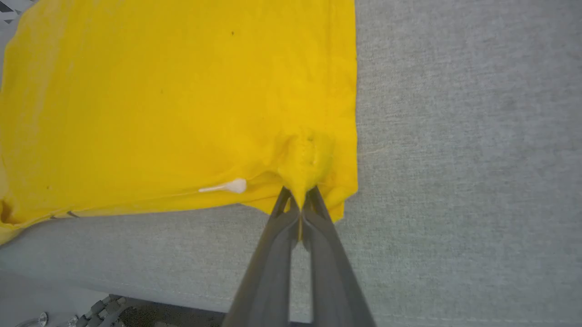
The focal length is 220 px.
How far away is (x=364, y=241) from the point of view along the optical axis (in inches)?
4.82

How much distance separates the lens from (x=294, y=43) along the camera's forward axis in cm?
14.0

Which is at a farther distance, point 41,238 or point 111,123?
point 41,238

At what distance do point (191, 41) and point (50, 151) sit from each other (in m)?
0.182

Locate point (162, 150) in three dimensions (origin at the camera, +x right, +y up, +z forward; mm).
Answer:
(-96, 9, 165)

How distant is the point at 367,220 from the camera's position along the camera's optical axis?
0.122 meters

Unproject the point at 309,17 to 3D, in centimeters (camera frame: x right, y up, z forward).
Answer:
(1.2, 9.0, 13.8)

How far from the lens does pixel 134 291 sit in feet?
0.584

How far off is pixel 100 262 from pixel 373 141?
0.241 m

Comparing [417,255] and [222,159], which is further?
[222,159]

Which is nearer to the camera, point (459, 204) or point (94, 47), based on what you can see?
point (459, 204)

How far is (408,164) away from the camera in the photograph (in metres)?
0.116

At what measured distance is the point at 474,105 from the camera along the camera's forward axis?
109 mm

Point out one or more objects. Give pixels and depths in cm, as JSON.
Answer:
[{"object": "garment", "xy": [181, 104], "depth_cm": 16.2}]

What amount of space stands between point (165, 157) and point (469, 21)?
0.205m

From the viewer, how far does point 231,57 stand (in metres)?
0.153

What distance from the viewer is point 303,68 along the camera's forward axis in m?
0.136

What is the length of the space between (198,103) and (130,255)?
13.5 cm
